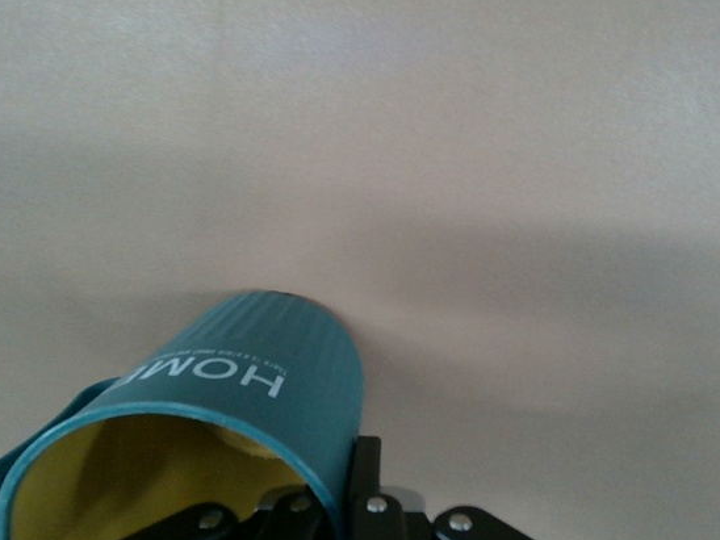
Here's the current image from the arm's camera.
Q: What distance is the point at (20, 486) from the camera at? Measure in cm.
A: It's about 12.3 cm away.
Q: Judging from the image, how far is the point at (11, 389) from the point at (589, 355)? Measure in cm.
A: I'd say 24.4 cm.
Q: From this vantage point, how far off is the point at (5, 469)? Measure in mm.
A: 137 mm from the camera.
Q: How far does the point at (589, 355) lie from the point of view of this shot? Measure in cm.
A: It's roughly 20.0 cm from the lens.
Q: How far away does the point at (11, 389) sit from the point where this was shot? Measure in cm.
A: Depth: 22.3 cm.
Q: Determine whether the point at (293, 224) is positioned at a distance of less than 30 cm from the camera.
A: yes
